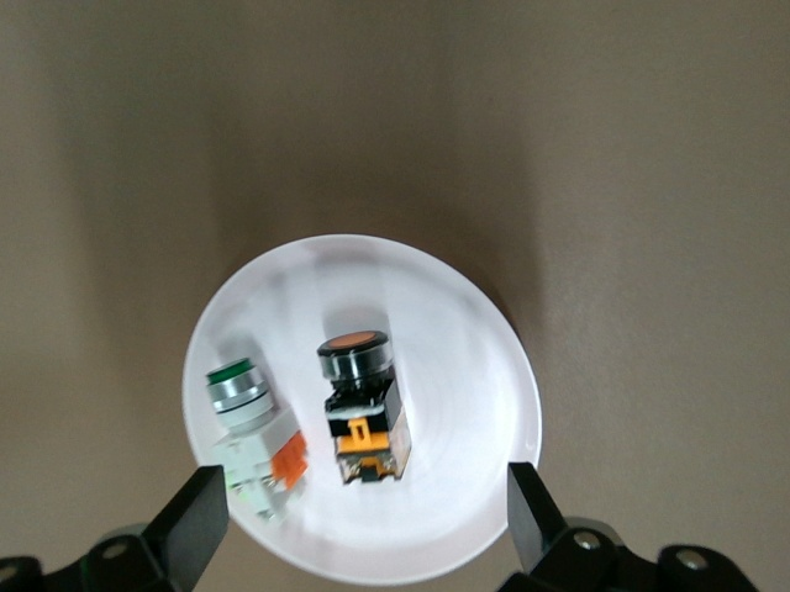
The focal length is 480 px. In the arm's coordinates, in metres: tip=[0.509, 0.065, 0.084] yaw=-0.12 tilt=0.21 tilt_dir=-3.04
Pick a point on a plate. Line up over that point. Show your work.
Plate: pixel (404, 530)
Where the gripper would land: (400, 405)
Gap right in the picture ≈ -0.002 m
Gap up in the picture ≈ -0.080 m
Picture right, in the arm's axes = (cos(yaw), sin(yaw)) = (cos(-0.12), sin(-0.12)) = (0.993, -0.120)
Picture up, in the arm's axes = (-sin(yaw), cos(yaw)) = (0.120, 0.993)
Move = gap right · picture right + gap up · picture up = -0.002 · (0.993, -0.120) + (-0.080) · (0.120, 0.993) = (-0.012, -0.079) m
Target = tip + move = (0.509, 0.065) + (-0.012, -0.079) = (0.497, -0.014) m
Distance to move = √((-0.012)² + (-0.079)²) = 0.080 m
Lined up before moving (within 0.02 m)? 0.080 ≥ 0.02, so no
